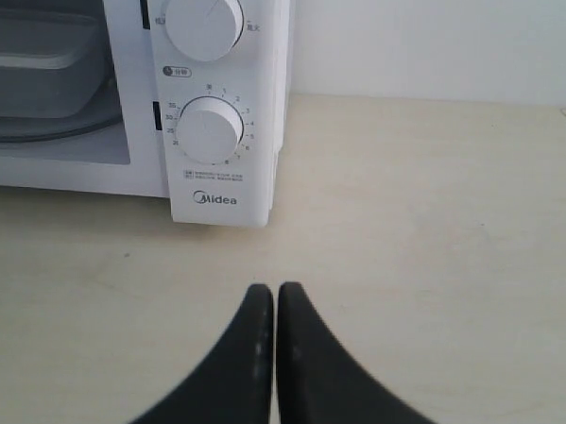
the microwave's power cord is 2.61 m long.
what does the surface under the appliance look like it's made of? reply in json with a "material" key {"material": "wood"}
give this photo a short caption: white microwave on a pale tabletop
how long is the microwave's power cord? the power cord is 2.61 m long.
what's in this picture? the lower part of a white midea microwave with two round dials sits on a light wood-look surface, with two dark gripper fingers poking in from the bottom.
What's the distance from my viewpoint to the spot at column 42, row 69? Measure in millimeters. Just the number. 415
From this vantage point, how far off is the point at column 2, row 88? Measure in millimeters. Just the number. 428
